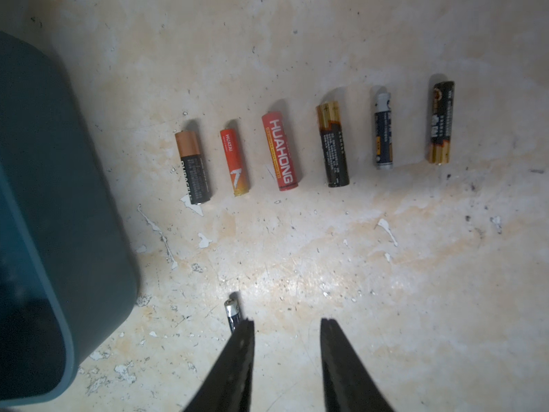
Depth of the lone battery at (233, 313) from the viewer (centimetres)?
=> approximately 18.3 cm
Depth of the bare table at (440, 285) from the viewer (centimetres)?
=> approximately 15.7 cm
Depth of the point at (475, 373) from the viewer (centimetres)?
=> approximately 16.3 cm
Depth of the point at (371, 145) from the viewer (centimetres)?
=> approximately 14.9 cm
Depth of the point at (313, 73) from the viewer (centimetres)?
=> approximately 14.7 cm
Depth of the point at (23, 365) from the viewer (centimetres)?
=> approximately 18.5 cm
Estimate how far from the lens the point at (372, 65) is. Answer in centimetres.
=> approximately 14.0 cm
